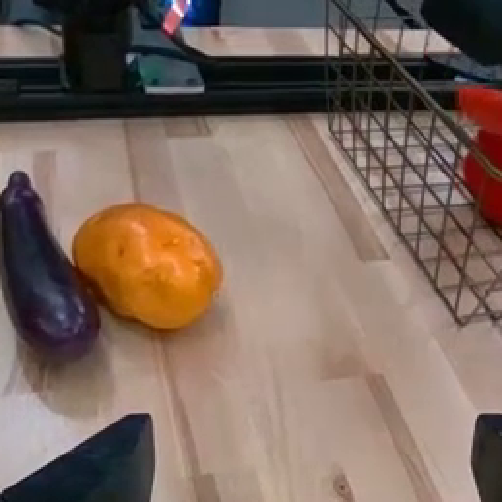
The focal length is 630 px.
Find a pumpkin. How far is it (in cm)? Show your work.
Pixel: (146, 258)
Edge pixels: (97, 213), (198, 315)
Span in the image = sqrt((198 - 97)^2 + (315 - 213)^2) = 144 px
Actual span: about 8.3 cm
Distance = focal length * actual span / span in the image = 630 * 8.3 / 144 = 36.3 cm
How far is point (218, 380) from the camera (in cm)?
35.1
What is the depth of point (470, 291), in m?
0.426
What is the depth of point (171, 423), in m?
0.329
